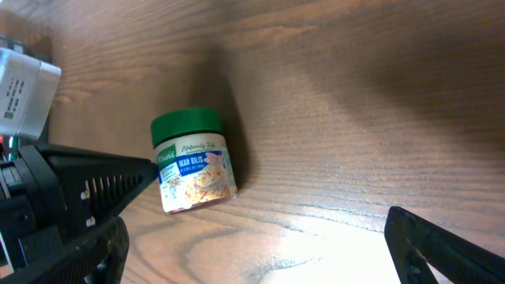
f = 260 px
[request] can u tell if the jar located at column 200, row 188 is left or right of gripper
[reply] left
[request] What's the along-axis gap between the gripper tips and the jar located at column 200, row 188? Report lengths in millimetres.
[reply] 98
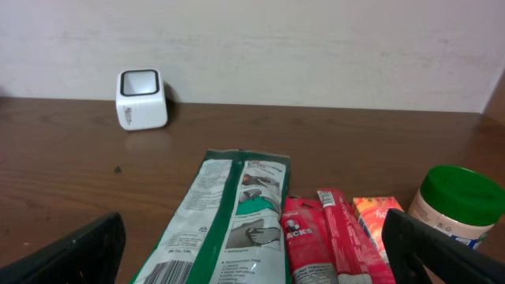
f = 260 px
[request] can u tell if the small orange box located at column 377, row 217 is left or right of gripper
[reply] right
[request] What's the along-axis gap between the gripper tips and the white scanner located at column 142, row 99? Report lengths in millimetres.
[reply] 390
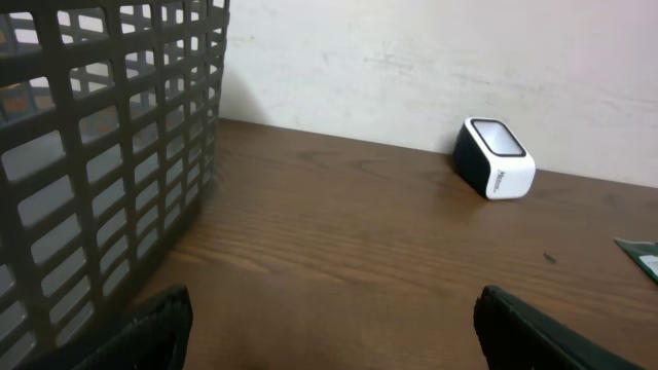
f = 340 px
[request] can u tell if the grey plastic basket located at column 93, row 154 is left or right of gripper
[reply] left
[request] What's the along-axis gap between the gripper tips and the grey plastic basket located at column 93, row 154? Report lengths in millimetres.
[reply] 83
